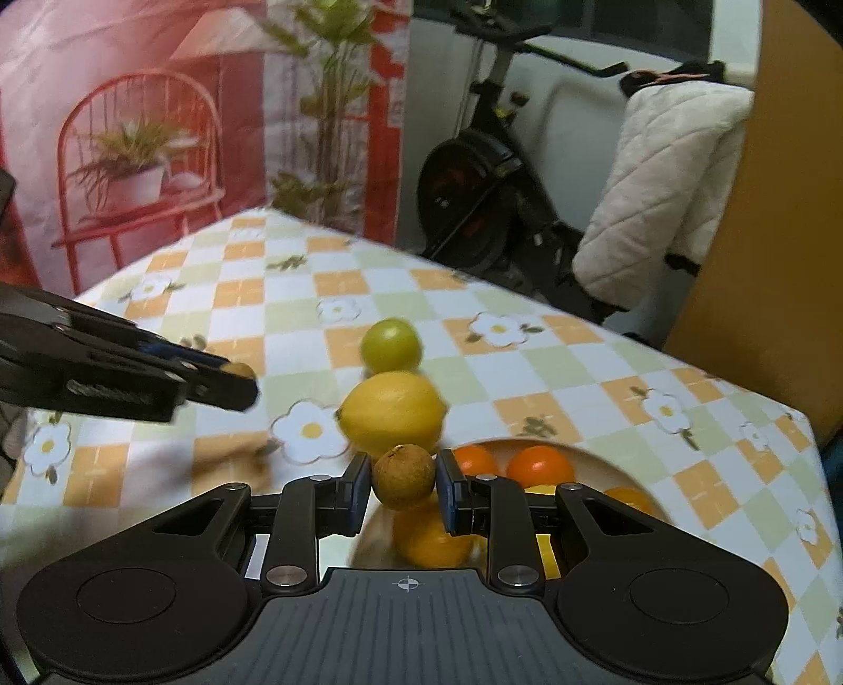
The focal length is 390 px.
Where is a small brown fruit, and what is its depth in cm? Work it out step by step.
Pixel: (405, 472)
Opposite edges: (403, 444), (403, 509)
Apparent size = 509 - 444 = 65 px
Physical size ≈ 2.4 cm
Distance from the camera = focal length * physical size / apparent size = 390 * 2.4 / 65 = 14.4 cm
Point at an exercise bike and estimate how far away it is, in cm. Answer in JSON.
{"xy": [487, 215], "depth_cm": 113.6}
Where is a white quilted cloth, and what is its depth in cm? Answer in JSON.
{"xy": [665, 193], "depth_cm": 50.8}
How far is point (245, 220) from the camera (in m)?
0.547
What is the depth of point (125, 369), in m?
0.112
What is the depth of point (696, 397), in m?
0.315
